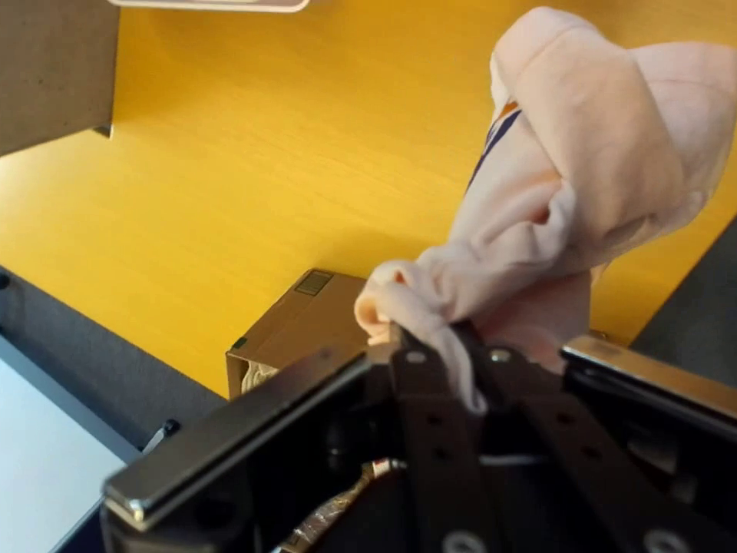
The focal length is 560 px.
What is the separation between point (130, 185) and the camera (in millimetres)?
1046

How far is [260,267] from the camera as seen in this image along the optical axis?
3.305 feet

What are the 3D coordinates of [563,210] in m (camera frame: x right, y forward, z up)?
(0.054, 0.160, 0.018)

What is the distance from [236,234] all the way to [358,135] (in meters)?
0.308

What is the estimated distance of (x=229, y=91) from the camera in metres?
0.880

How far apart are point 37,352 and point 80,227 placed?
1.895 meters

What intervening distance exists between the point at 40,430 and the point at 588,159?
282.0 centimetres

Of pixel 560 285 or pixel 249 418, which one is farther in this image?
pixel 560 285

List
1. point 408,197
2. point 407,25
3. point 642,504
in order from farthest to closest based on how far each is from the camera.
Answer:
point 408,197 > point 407,25 > point 642,504

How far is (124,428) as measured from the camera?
2.648 m

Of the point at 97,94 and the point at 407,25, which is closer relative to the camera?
the point at 407,25

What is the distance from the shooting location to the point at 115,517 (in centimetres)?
7.8

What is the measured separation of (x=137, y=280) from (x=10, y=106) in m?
0.436

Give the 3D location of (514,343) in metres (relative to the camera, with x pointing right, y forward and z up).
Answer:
(0.040, 0.160, -0.019)

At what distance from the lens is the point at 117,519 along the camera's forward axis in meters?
0.078

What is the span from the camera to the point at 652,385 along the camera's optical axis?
0.380ft

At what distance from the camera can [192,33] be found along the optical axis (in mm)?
862

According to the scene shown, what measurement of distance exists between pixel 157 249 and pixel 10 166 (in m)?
0.396

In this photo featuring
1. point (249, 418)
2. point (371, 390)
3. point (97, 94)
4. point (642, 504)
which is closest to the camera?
point (642, 504)

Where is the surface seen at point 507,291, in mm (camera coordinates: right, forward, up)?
(38, 158, -4)

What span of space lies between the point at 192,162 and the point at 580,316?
2.960ft

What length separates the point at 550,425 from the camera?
98mm

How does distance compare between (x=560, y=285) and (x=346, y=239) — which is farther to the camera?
(x=346, y=239)
